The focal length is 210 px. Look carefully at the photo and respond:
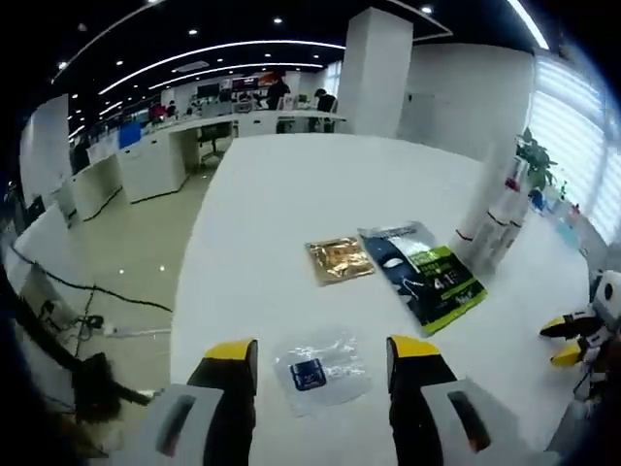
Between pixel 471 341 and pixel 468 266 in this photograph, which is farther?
pixel 468 266

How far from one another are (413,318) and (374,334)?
0.141ft

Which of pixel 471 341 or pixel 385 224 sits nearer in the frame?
pixel 471 341

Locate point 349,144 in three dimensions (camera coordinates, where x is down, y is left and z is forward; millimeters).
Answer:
(-373, -111, 683)

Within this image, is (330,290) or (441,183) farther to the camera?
(441,183)

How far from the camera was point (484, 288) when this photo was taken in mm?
190

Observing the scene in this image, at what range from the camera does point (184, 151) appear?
191.5 cm

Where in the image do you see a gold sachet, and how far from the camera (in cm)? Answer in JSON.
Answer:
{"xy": [340, 259], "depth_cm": 21.8}

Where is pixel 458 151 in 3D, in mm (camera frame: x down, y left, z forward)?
(-1252, -1851, 2063)

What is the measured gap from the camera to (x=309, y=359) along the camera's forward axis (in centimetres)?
13.6

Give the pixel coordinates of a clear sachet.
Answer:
(318,367)

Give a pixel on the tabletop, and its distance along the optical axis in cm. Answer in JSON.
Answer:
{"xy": [291, 194], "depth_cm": 32.8}

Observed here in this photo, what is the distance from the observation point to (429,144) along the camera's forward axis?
247.9 cm

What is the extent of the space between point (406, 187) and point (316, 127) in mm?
3377

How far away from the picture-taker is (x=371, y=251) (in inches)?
9.10

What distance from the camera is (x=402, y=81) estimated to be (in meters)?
1.852

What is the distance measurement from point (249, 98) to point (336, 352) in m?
4.645

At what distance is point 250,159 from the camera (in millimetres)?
473

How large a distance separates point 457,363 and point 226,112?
3.558 meters

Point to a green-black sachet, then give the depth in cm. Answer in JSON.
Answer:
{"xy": [423, 275], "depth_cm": 20.6}

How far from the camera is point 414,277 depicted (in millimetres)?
204
